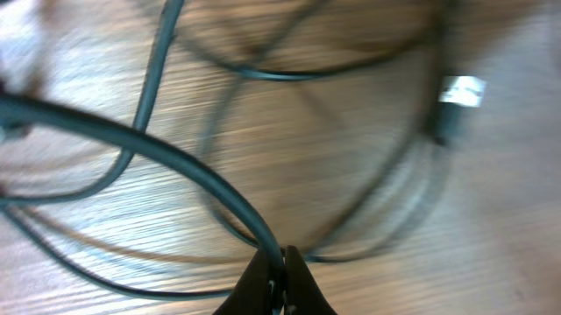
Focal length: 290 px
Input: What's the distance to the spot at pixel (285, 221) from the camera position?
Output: Roughly 14.9 centimeters from the viewpoint.
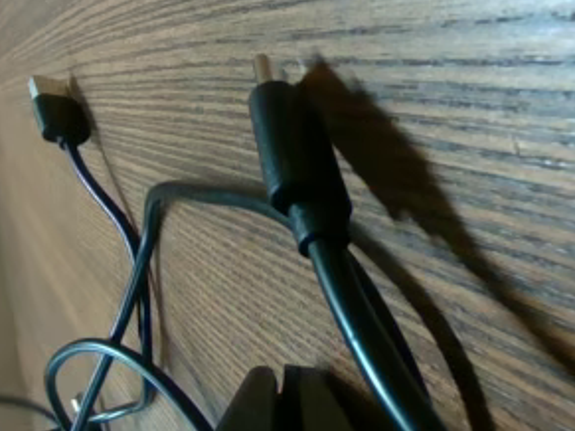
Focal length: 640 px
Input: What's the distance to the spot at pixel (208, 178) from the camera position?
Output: Roughly 11.8 centimeters from the viewpoint.
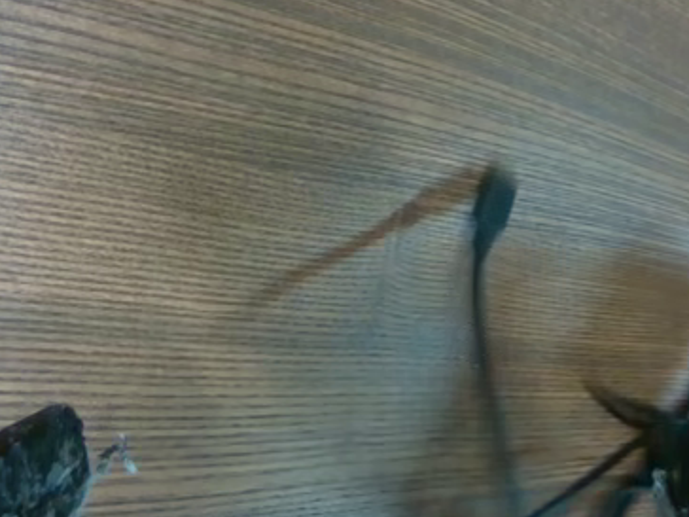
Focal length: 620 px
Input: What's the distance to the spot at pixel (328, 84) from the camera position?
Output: Roughly 17.9 centimeters from the viewpoint.
